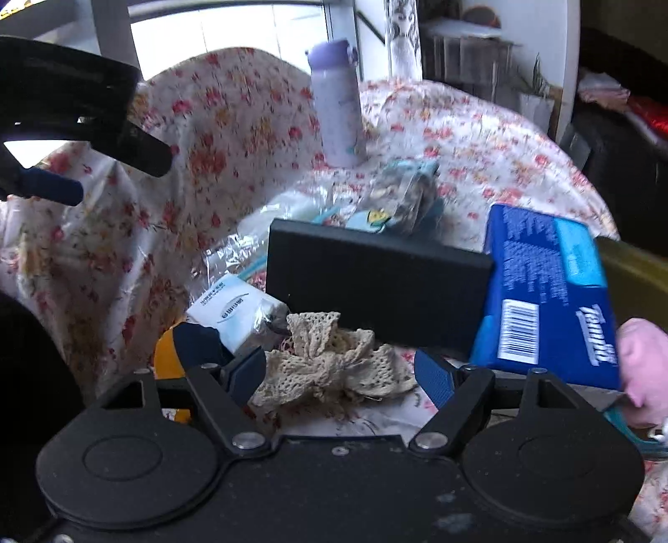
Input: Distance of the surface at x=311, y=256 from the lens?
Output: Depth: 22.2 centimeters.
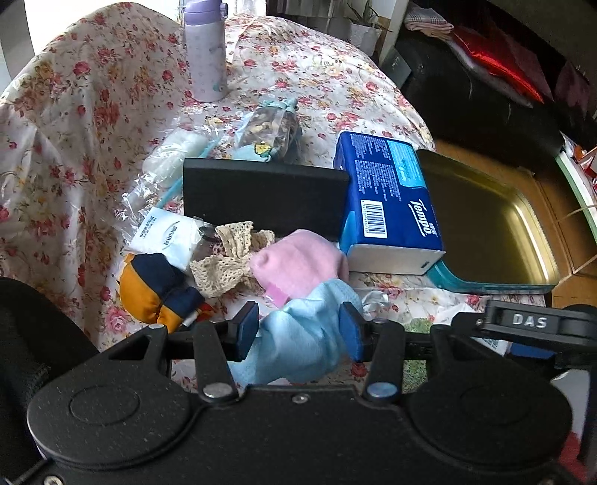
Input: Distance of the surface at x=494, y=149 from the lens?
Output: Depth: 105.7 centimeters.
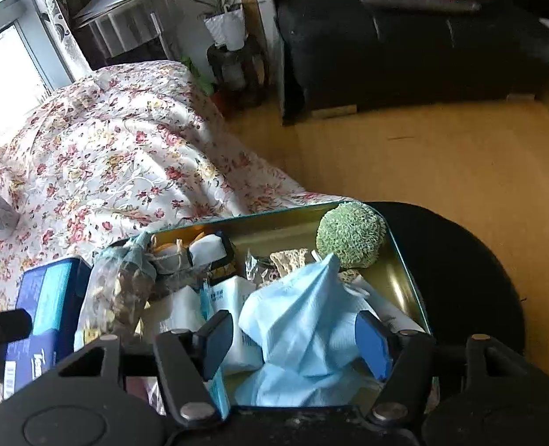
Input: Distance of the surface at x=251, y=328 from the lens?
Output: Depth: 22.0 centimeters.
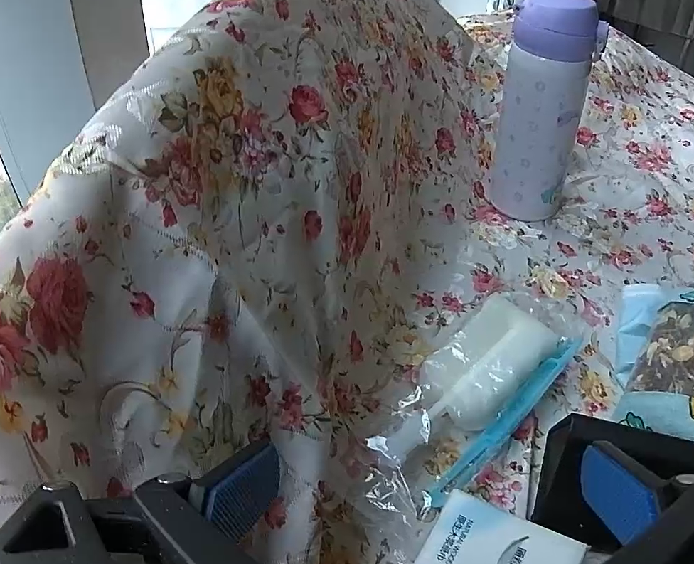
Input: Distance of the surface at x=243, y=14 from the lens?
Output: Depth: 23.0 centimeters.
